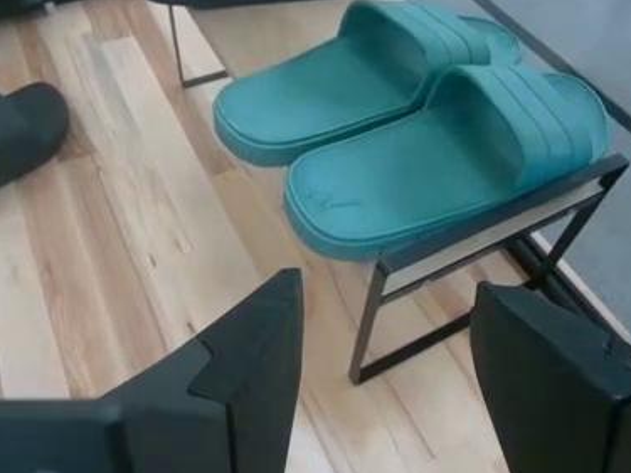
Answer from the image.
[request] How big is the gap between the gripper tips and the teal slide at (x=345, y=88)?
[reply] It measures 31.5 cm.
